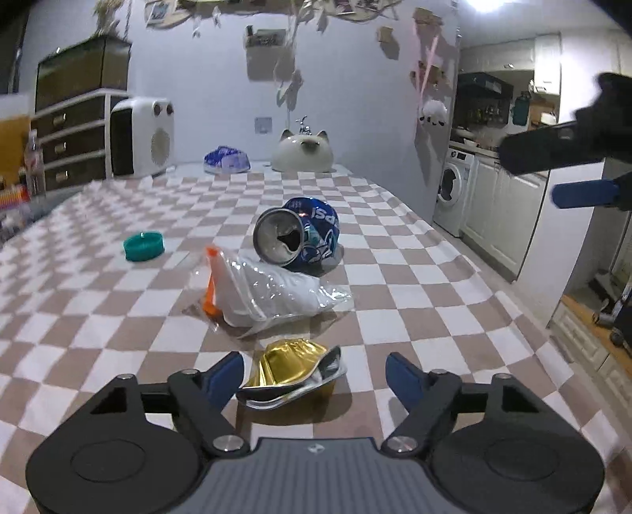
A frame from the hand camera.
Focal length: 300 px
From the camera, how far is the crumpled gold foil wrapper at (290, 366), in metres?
0.158 m
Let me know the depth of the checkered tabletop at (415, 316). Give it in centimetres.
24.2 cm
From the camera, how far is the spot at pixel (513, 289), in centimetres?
183.5 cm
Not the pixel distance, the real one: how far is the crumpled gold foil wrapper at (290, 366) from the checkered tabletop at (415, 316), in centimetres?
13.1 cm
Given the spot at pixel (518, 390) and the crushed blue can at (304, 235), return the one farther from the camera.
The crushed blue can at (304, 235)
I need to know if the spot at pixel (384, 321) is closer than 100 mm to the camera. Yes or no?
No
